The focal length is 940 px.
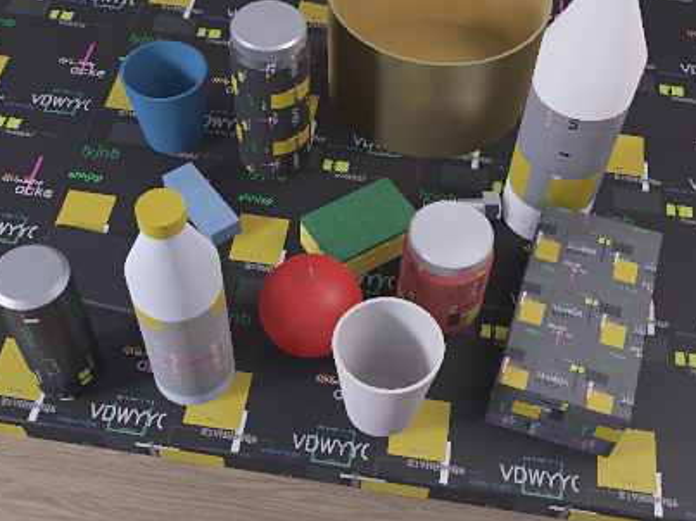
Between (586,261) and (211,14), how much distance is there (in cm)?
48.6

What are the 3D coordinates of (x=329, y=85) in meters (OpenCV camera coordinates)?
(-0.018, -0.169, 0.908)

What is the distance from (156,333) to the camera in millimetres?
633

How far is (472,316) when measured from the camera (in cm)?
74.7

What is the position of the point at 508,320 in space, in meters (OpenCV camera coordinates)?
(0.131, 0.049, 0.766)

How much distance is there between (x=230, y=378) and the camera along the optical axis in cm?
71.9

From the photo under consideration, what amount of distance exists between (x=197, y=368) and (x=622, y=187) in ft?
1.401

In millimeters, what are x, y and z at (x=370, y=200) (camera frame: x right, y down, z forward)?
(19, -50, 791)

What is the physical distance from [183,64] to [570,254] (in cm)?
38.3

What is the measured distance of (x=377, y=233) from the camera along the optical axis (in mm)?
770

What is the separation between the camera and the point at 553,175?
0.745 metres

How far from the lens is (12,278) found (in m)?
0.615

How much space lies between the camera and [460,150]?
2.842ft

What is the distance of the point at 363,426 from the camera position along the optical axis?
2.275ft

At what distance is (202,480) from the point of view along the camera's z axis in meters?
1.361
